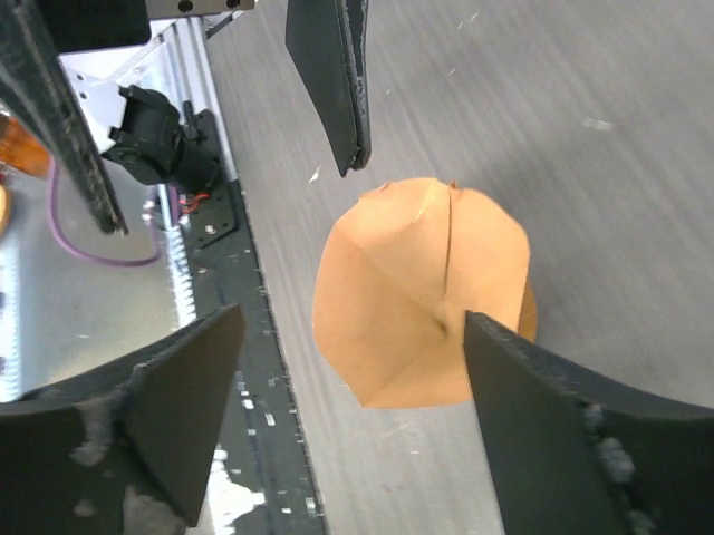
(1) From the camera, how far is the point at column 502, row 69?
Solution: About 43.6 cm from the camera.
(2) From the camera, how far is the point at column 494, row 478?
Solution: About 11.3 cm from the camera.
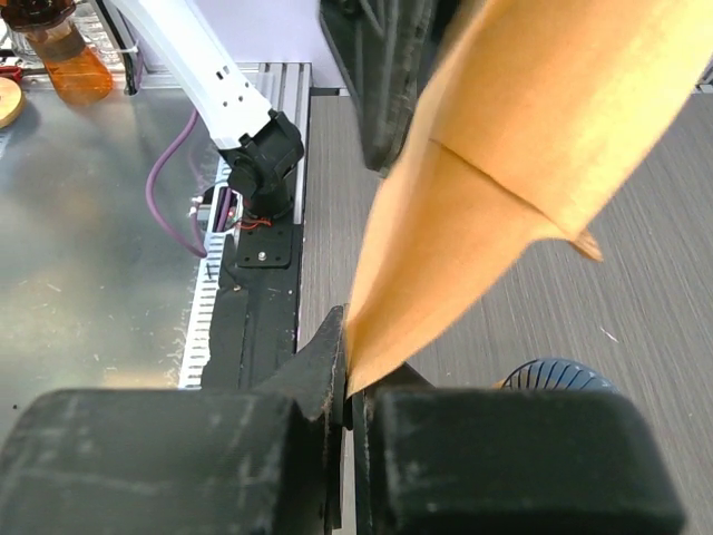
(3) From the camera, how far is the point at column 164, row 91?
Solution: About 72.7 cm from the camera.
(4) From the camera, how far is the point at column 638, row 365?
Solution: About 50.0 cm from the camera.
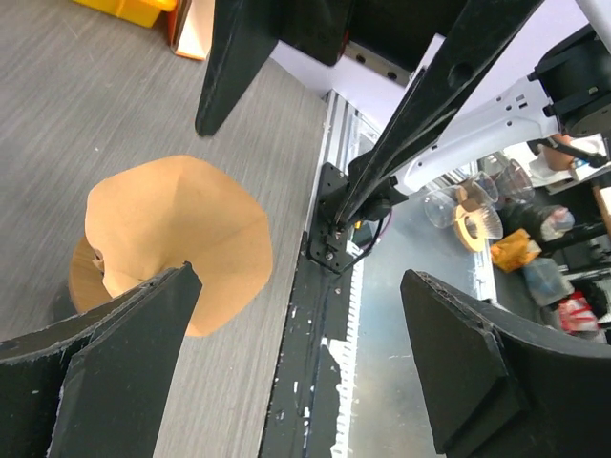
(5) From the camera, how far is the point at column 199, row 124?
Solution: About 18.5 cm from the camera.
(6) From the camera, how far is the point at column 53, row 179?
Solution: About 37.4 cm from the camera.
